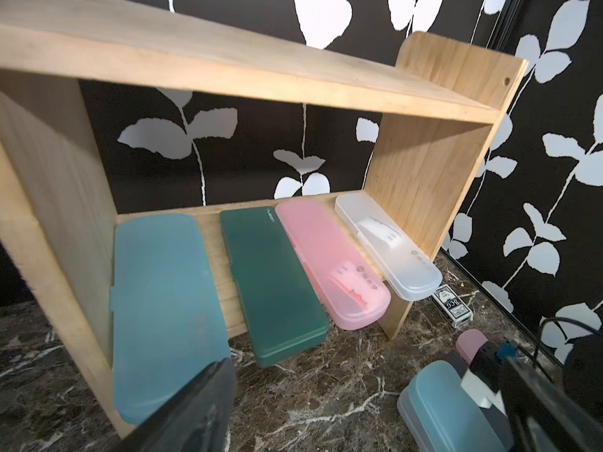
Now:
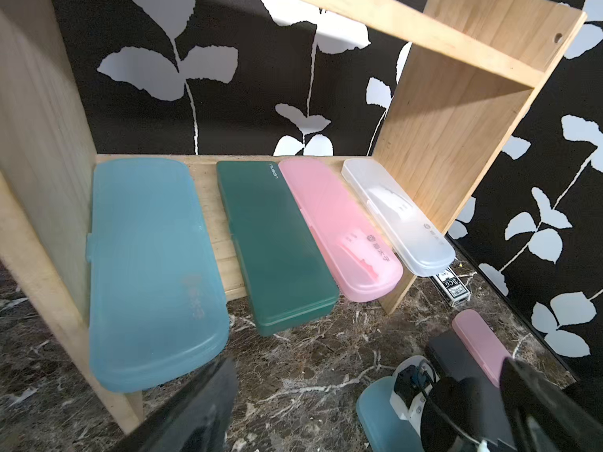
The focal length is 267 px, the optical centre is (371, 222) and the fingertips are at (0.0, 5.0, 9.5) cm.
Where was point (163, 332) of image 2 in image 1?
[174, 368]
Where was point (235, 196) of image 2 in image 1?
[236, 241]
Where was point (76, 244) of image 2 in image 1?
[102, 297]
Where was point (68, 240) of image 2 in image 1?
[97, 295]
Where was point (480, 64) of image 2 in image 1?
[434, 115]
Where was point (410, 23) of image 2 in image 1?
[362, 97]
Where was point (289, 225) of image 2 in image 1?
[284, 263]
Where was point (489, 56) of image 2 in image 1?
[441, 107]
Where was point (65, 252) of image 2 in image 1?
[94, 305]
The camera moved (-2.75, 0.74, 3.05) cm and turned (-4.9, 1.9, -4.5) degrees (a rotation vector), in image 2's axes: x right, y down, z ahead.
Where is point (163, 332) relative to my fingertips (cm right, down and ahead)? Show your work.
In image 1: (174, 368)
Lens distortion: small
Without the rotation = (174, 368) rotated by (4.9, -1.9, 4.5) degrees = (158, 327)
Parallax in x = 158 - 163 = -5 px, too small to triangulate
Estimated depth: about 17.4 cm
Right of the camera: about -13.6 cm
Down from the camera: about 6.7 cm
Offset = (right, down, depth) - fingertips = (-13.6, 6.7, 17.4) - (0.0, 5.0, 9.5) = (-13.6, 1.7, 7.9) cm
Would the fingertips close on that exact spot? no
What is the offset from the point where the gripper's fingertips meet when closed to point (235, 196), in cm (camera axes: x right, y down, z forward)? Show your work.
In image 1: (236, 241)
Lens distortion: small, but non-square pixels can throw off triangulation
Estimated depth: about 27.2 cm
Right of the camera: about -13.9 cm
Down from the camera: about -2.5 cm
Offset = (right, down, depth) - fingertips = (-13.9, -2.5, 27.2) - (0.0, 5.0, 9.5) = (-13.9, -7.5, 17.7) cm
Would the fingertips close on that exact spot? no
